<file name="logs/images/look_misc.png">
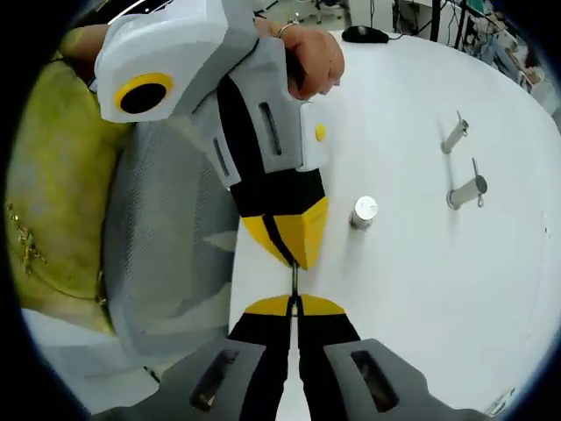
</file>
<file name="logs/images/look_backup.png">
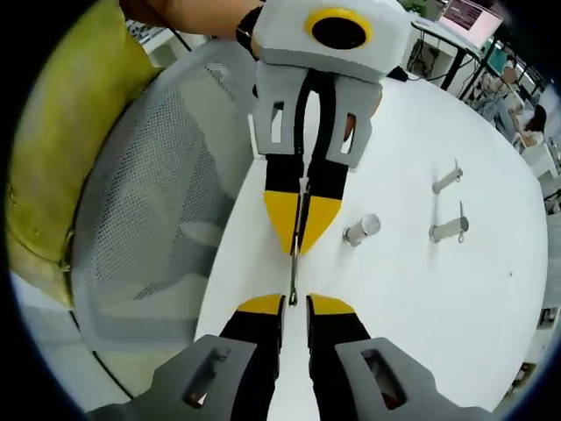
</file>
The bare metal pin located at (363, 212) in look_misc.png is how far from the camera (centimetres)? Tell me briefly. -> Depth: 14.0 centimeters.
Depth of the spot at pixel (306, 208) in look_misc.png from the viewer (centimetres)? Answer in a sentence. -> It's roughly 8.9 centimeters from the lens.
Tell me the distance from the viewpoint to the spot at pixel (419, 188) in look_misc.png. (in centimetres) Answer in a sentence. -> It's roughly 18.1 centimeters from the lens.
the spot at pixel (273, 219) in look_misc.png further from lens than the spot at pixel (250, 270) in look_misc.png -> no
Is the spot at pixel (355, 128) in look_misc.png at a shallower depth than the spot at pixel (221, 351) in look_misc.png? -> no
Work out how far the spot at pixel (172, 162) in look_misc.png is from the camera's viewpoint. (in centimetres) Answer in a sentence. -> The depth is 20.4 centimeters.
